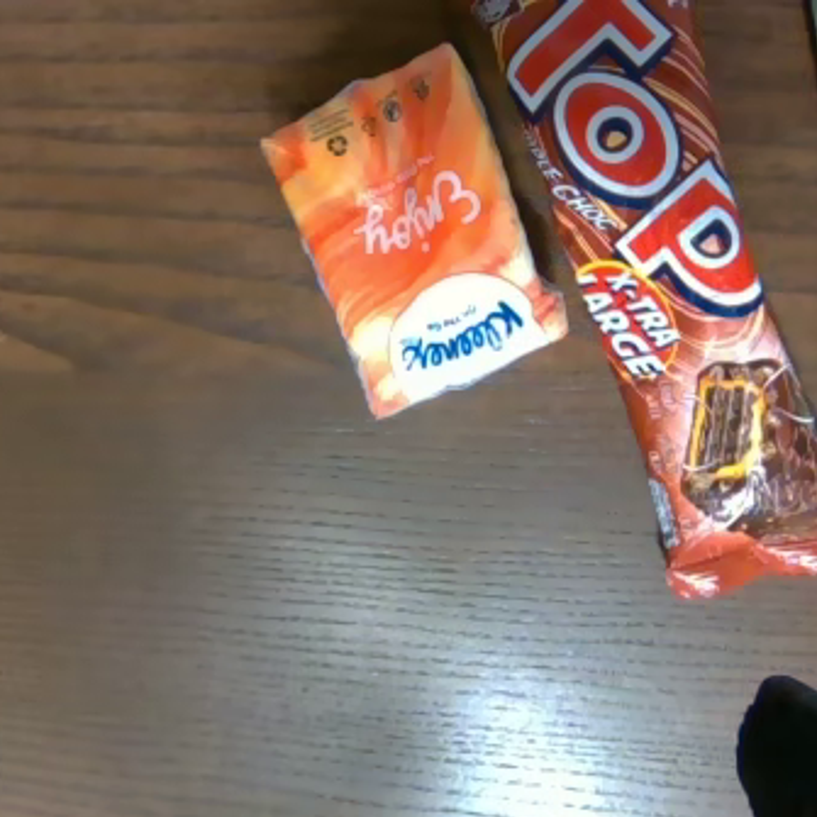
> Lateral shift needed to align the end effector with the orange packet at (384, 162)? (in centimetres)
right 0.6
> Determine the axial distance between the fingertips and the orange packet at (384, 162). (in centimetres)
12.2
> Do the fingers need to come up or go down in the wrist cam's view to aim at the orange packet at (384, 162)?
up
